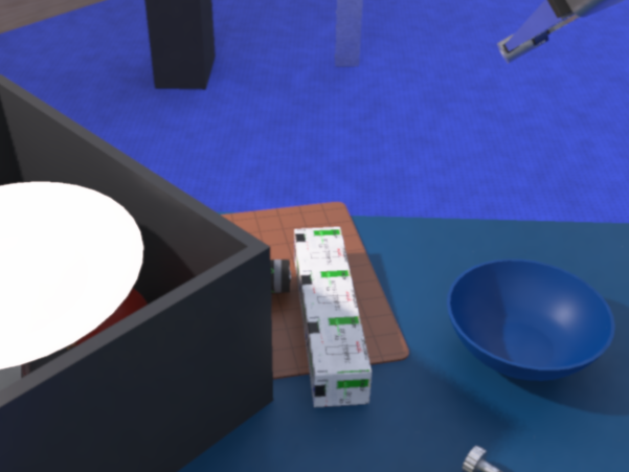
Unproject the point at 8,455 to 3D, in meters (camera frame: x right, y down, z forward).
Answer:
(-0.189, 0.136, 0.497)

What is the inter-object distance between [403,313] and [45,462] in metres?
0.385

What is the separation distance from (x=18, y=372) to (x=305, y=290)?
261mm

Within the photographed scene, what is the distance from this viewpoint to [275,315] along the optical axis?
78.6 centimetres

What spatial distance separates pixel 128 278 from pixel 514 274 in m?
0.379

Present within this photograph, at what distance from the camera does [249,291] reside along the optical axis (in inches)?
23.86

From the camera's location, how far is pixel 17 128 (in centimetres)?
82.0

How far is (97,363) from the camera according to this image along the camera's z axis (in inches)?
20.44

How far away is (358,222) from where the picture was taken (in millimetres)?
914

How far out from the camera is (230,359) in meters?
0.628

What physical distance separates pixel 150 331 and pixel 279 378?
0.681 feet

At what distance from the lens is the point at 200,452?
65.5 cm

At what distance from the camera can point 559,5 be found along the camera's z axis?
802 millimetres

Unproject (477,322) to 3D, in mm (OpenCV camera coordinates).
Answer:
(155, 83, 774)

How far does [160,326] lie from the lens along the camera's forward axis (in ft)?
1.799

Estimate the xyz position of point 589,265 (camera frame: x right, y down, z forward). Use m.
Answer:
(0.289, 0.031, 0.861)
